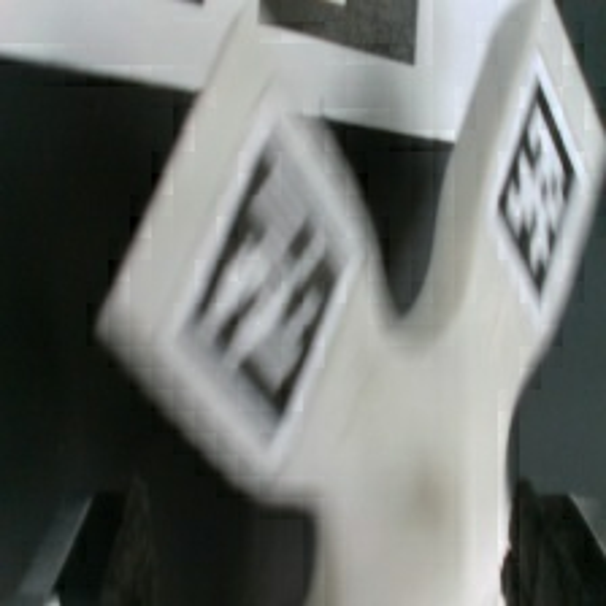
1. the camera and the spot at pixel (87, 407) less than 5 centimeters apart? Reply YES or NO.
NO
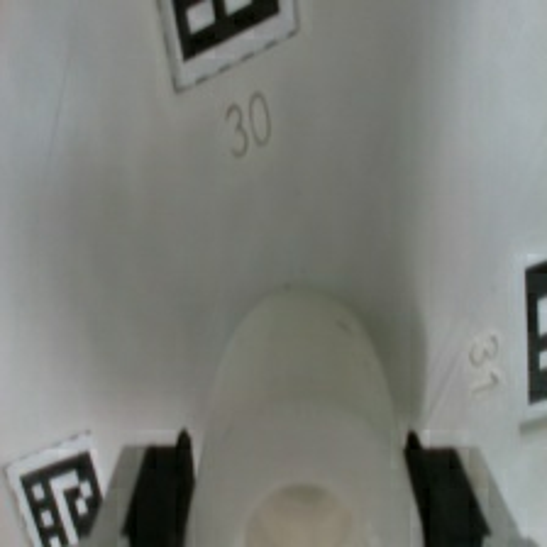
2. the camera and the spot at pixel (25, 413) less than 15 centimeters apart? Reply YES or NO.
YES
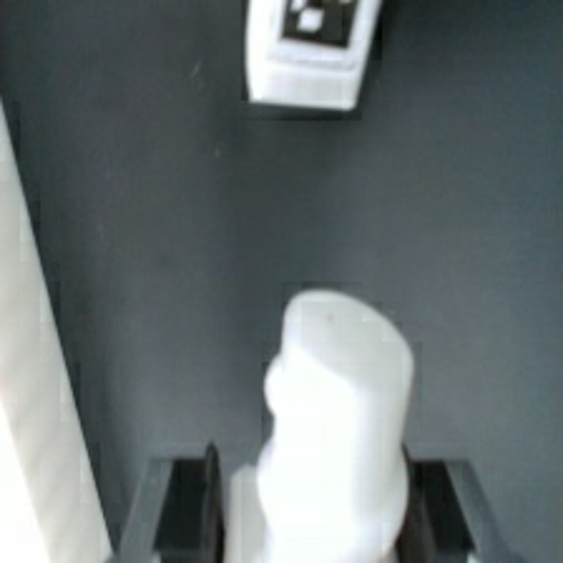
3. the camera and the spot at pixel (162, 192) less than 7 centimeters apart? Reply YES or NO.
NO
